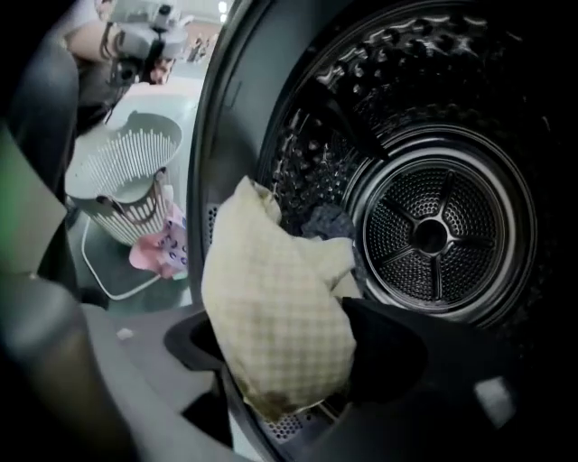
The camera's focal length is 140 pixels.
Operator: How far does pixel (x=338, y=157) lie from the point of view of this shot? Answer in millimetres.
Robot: 335 millimetres
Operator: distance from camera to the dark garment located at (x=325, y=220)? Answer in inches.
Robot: 14.2 inches
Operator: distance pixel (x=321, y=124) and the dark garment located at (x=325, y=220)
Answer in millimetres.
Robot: 231 millimetres
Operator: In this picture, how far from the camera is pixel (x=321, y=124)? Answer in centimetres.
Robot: 23.8 centimetres
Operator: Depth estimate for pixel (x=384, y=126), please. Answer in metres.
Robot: 0.265 metres
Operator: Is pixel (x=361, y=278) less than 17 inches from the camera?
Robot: Yes
